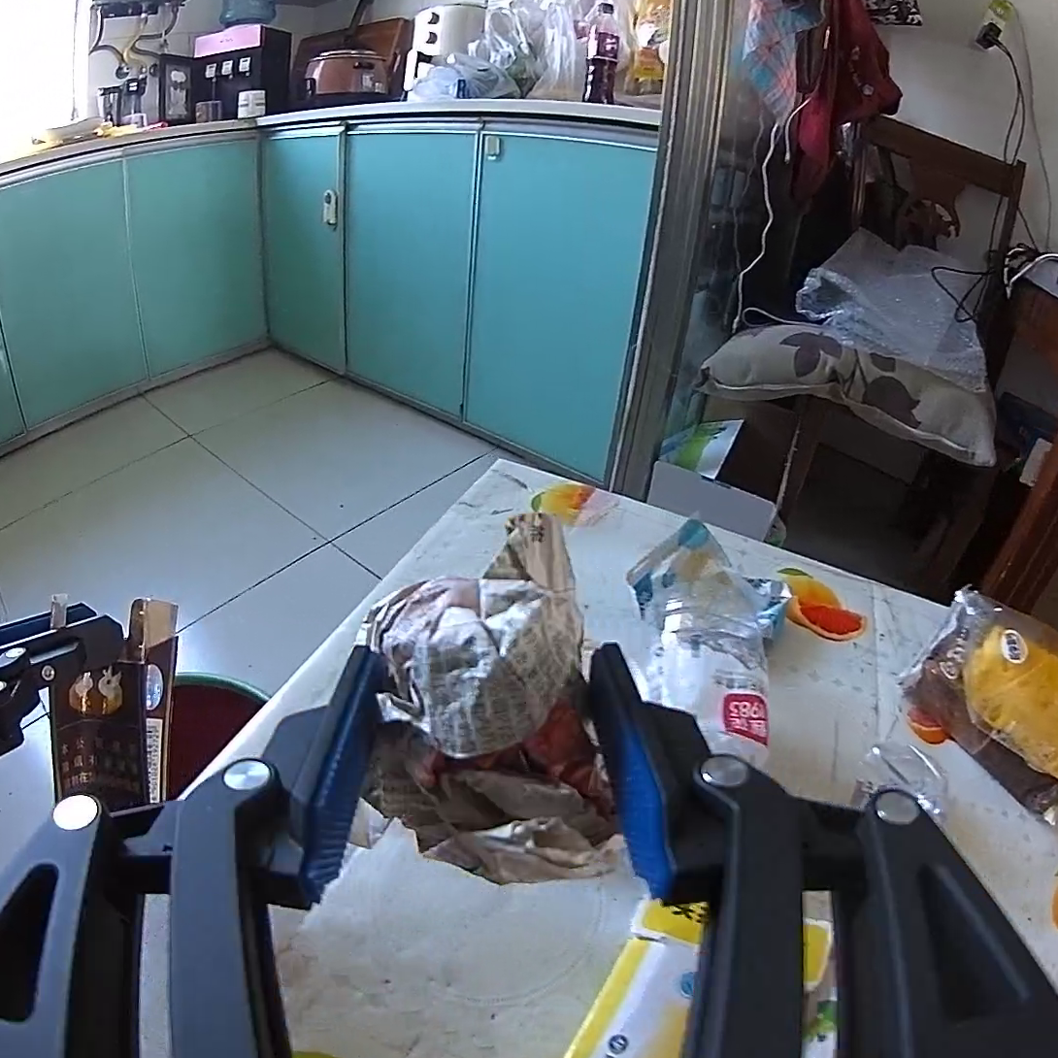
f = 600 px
- Give me the width of the newspaper wad @ (x=482, y=747), please.
- Roughly 3.7 centimetres
